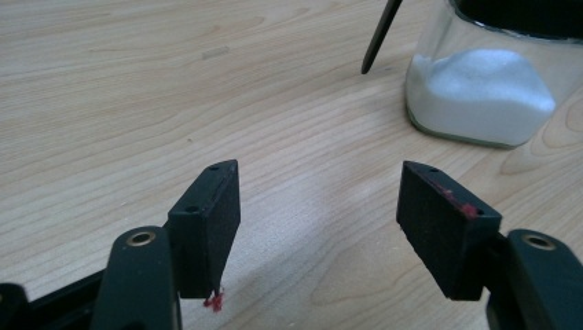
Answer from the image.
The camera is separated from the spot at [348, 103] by 19.5 centimeters.
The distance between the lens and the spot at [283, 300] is 11.4 centimeters.
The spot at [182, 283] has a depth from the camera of 7.1 centimeters.
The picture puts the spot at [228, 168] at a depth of 9.3 centimeters.
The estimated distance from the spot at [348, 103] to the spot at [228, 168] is 12.3 centimeters.
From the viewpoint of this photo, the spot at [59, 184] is 14.1 centimeters away.
